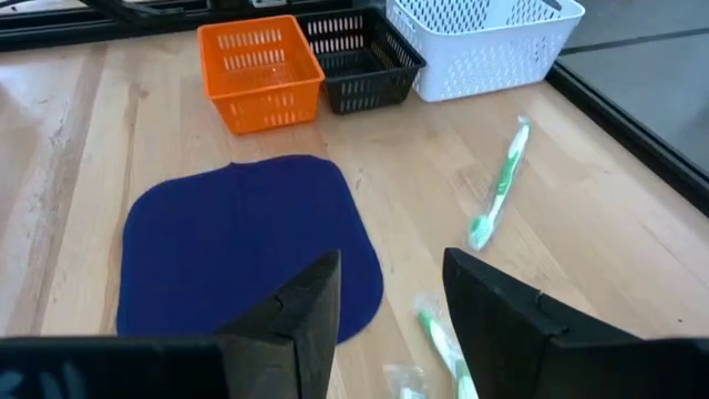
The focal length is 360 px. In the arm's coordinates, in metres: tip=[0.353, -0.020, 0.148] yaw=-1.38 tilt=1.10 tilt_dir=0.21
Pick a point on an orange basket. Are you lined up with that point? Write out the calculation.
Orange basket: pixel (261, 72)
Going straight down, the gripper lands at: (378, 395)
Offset right in the picture ≈ -0.135 m
Offset up in the picture ≈ 0.363 m
Picture right, in the arm's axes = (cos(yaw), sin(yaw)) = (cos(-1.38), sin(-1.38)) = (0.190, -0.982)
Picture up, in the arm's axes = (-sin(yaw), cos(yaw)) = (0.982, 0.190)
Move = offset right × picture right + offset up × picture up = -0.135 × (0.190, -0.982) + 0.363 × (0.982, 0.190) = (0.331, 0.202) m
New position = tip + move = (0.353, -0.020) + (0.331, 0.202) = (0.684, 0.182) m
Length of the move = √(0.331² + 0.202²) = 0.388 m
Lined up (within 0.02 m)? 0.388 ≥ 0.02, so no
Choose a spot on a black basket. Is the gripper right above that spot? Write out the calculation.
Black basket: pixel (370, 61)
Going straight down, the gripper lands at: (378, 395)
Offset right in the picture ≈ 0.004 m
Offset up in the picture ≈ 0.400 m
Picture right, in the arm's axes = (cos(yaw), sin(yaw)) = (cos(-1.38), sin(-1.38)) = (0.190, -0.982)
Picture up, in the arm's axes = (-sin(yaw), cos(yaw)) = (0.982, 0.190)
Move = offset right × picture right + offset up × picture up = 0.004 × (0.190, -0.982) + 0.400 × (0.982, 0.190) = (0.394, 0.072) m
New position = tip + move = (0.353, -0.020) + (0.394, 0.072) = (0.747, 0.052) m
Length of the move = √(0.394² + 0.072²) = 0.401 m
Lined up (within 0.02 m)? 0.401 ≥ 0.02, so no
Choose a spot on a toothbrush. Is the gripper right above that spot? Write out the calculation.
Toothbrush: pixel (483, 222)
Going straight down, the gripper lands at: (378, 395)
Offset right in the picture ≈ 0.092 m
Offset up in the picture ≈ 0.129 m
Picture right, in the arm's axes = (cos(yaw), sin(yaw)) = (cos(-1.38), sin(-1.38)) = (0.190, -0.982)
Picture up, in the arm's axes = (-sin(yaw), cos(yaw)) = (0.982, 0.190)
Move = offset right × picture right + offset up × picture up = 0.092 × (0.190, -0.982) + 0.129 × (0.982, 0.190) = (0.144, -0.066) m
New position = tip + move = (0.353, -0.020) + (0.144, -0.066) = (0.497, -0.086) m
Length of the move = √(0.144² + (-0.066)²) = 0.158 m
Lined up (within 0.02 m)? 0.158 ≥ 0.02, so no
